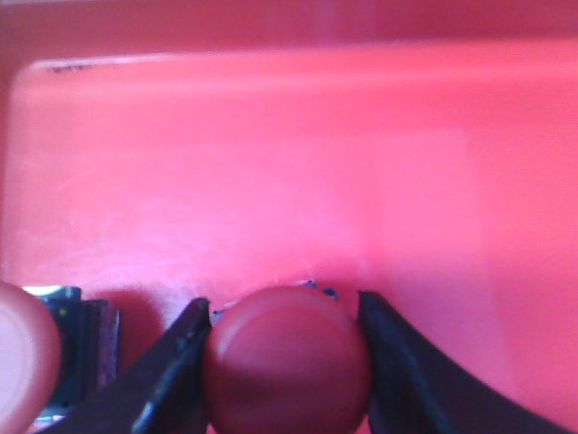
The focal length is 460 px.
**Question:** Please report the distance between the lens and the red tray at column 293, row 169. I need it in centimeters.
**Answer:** 21 cm

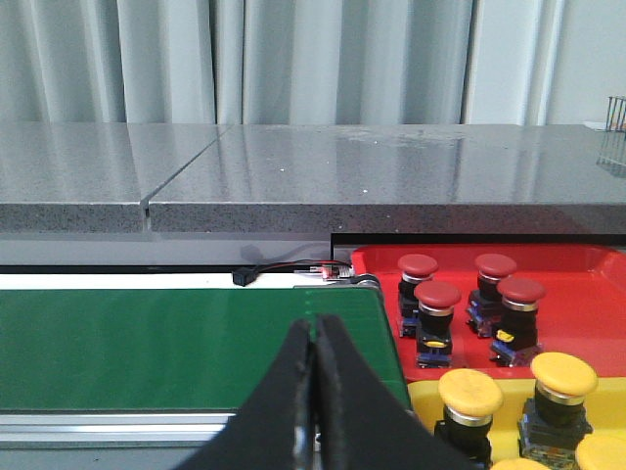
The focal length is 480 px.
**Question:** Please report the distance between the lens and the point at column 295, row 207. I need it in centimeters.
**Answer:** 57 cm

